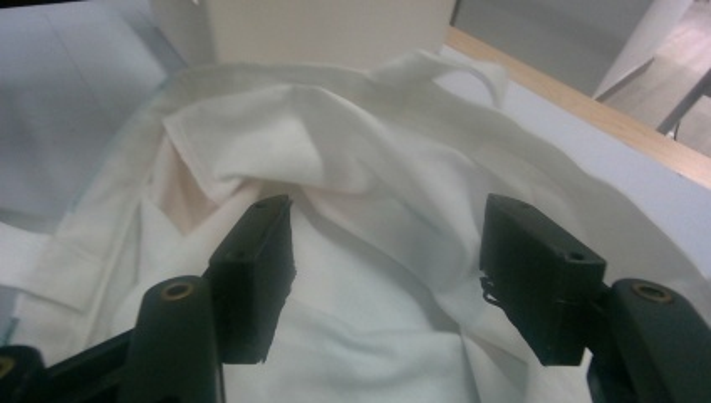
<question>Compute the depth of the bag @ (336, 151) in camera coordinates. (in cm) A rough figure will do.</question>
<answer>~23 cm</answer>
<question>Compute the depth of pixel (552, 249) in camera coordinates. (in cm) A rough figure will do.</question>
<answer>~7 cm</answer>
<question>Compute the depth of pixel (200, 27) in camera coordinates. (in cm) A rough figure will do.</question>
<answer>~28 cm</answer>
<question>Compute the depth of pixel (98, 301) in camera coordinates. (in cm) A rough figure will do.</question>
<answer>~17 cm</answer>
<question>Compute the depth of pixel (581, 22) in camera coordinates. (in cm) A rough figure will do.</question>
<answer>~143 cm</answer>
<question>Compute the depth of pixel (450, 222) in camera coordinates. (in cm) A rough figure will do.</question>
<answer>~19 cm</answer>
